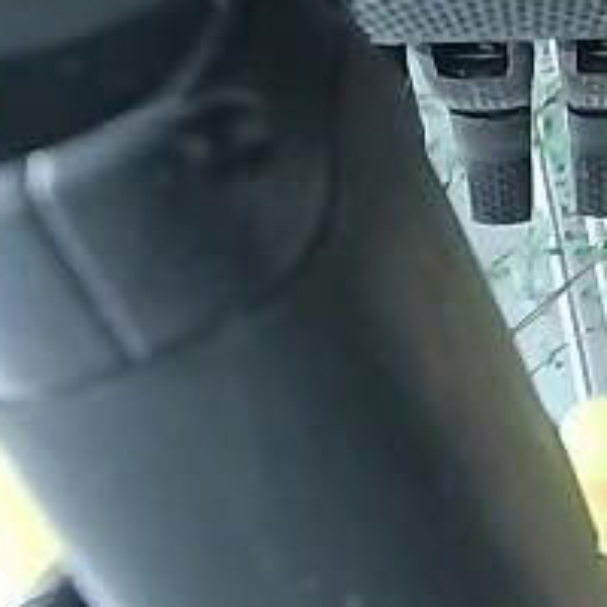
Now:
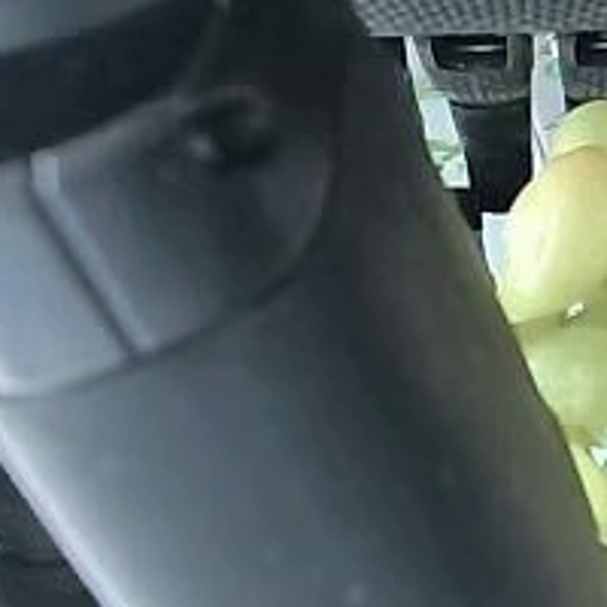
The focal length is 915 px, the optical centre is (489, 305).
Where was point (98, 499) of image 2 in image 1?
on the gripper
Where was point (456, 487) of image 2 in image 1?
on the gripper
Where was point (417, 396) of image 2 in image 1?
on the gripper
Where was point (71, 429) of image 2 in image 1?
on the gripper
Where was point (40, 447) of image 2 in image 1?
on the gripper
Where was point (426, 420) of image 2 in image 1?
on the gripper
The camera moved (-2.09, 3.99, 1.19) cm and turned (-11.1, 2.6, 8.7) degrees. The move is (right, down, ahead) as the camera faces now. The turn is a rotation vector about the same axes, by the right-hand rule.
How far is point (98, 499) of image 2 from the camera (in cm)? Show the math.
Same point in image 1: it moves with the camera, so can't triangulate
Depth by eye ≈ 6.0 cm
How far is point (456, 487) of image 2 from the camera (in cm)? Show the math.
Same point in image 1: it moves with the camera, so can't triangulate
Depth by eye ≈ 6.5 cm
